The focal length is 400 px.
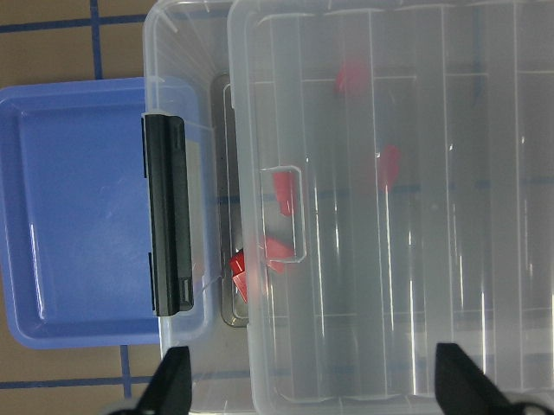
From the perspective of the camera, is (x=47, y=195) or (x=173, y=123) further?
(x=47, y=195)

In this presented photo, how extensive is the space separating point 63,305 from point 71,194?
151 mm

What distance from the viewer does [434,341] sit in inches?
12.19

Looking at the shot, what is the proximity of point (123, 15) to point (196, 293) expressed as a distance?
0.367 meters

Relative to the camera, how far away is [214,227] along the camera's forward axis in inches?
19.96

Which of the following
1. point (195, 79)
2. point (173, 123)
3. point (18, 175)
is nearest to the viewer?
point (173, 123)

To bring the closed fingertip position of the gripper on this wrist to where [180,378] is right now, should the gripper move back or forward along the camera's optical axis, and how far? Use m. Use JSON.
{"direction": "back", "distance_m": 0.029}

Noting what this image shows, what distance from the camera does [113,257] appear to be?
53.1cm

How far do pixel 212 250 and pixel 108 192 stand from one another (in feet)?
0.525

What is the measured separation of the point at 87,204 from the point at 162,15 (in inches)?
11.20

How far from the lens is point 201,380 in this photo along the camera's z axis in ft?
1.364

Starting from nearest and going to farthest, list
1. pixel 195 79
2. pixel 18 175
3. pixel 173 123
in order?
1. pixel 173 123
2. pixel 195 79
3. pixel 18 175

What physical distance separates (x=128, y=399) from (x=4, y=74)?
0.455 meters

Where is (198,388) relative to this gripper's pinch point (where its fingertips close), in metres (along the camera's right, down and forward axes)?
(-0.094, 0.123, 0.244)

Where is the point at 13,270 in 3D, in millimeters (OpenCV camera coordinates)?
(-341, 78, 513)

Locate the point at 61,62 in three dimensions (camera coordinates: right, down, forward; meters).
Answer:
(-0.279, -0.189, 0.514)

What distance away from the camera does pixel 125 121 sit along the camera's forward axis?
1.698 ft

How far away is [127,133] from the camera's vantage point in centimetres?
51.9

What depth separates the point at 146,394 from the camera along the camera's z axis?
11.3 centimetres

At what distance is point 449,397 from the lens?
5.25 inches

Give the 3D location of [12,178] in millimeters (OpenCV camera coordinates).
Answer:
(-340, -39, 510)

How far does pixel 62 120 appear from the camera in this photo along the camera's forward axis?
1.701 feet

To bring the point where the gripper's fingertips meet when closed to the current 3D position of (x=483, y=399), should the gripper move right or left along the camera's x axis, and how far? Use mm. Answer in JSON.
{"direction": "right", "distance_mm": 44}

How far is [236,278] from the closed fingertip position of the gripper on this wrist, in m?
0.338

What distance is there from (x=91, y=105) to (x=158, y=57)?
214mm
